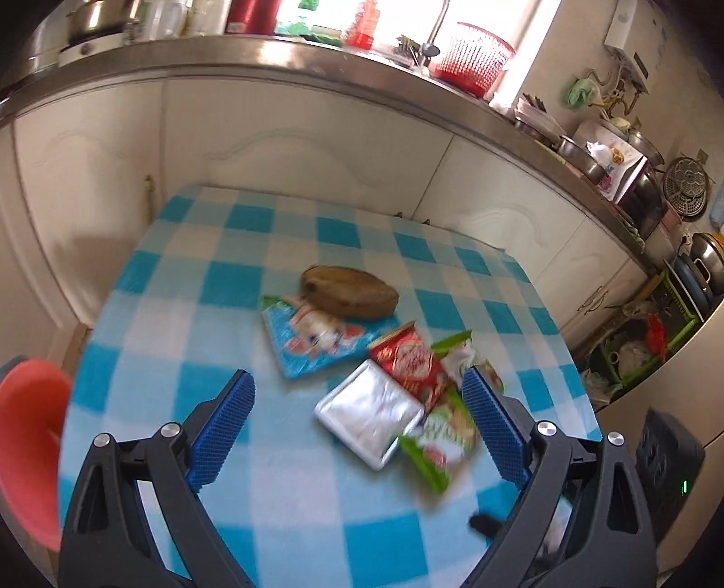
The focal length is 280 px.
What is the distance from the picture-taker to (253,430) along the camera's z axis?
161mm

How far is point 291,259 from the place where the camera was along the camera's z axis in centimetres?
28.6

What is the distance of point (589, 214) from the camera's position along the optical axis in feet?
1.46

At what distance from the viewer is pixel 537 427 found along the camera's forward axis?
0.212ft

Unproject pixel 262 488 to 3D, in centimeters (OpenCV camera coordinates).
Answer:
(-6.0, 12.1, 13.6)

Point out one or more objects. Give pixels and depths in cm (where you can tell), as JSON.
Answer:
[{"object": "foil packet", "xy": [371, 414], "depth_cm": 18.7}, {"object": "pink bin", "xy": [27, 448]}]

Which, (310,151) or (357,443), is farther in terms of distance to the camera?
(310,151)

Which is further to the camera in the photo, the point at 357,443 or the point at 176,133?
the point at 176,133

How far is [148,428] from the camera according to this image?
130 millimetres

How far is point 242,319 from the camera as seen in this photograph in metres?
0.22

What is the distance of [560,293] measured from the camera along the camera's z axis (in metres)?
0.67

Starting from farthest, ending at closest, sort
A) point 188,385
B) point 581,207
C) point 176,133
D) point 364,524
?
point 581,207, point 176,133, point 188,385, point 364,524

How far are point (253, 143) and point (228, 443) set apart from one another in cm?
35.4

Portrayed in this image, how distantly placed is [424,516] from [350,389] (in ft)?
0.38

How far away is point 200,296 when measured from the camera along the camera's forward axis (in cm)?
21.7

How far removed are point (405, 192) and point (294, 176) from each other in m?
0.17

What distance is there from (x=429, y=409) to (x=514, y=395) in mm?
123

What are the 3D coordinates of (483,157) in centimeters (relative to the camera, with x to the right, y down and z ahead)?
(19.4, -21.3, 35.7)
